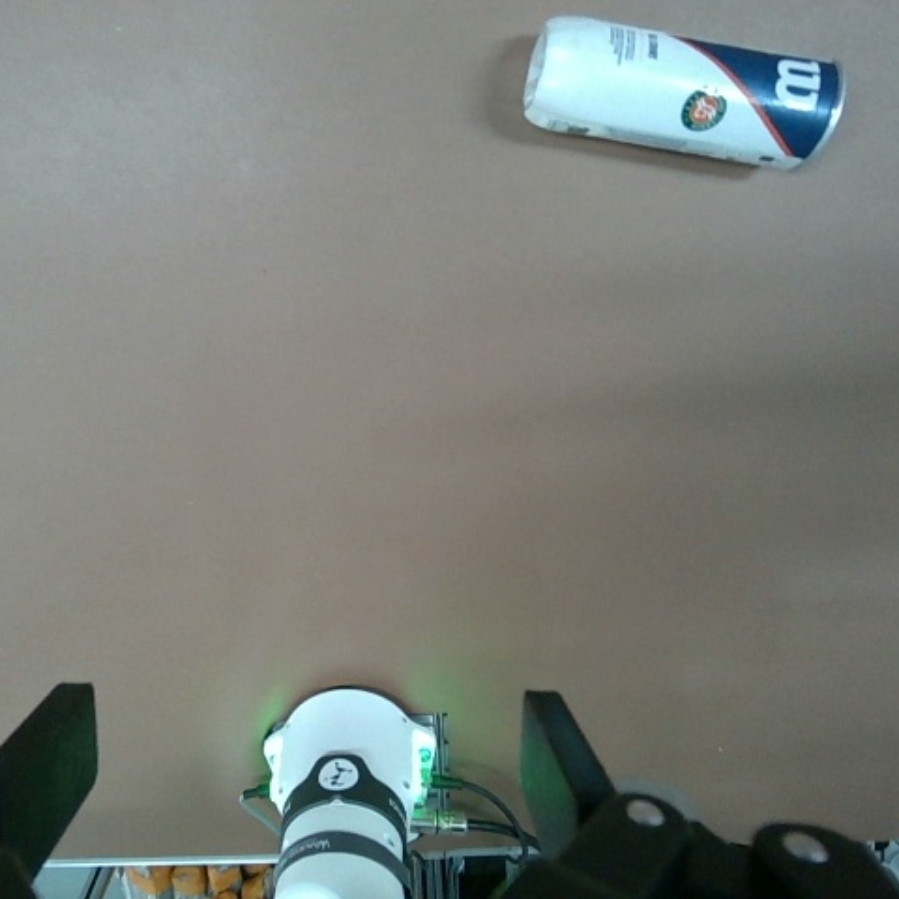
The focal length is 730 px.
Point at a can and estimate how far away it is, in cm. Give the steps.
Position in the image: (605, 79)
Endpoints: (531, 67), (837, 122)
Apparent span = √((837 - 531)² + (122 - 67)²) = 311 px
Real span ≈ 22.0 cm
Distance = focal length × real span / apparent span = 730 × 22.0 / 311 = 51.6 cm
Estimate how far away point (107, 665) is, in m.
0.783
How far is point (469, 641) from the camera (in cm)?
75.7
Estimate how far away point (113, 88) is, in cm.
58.3
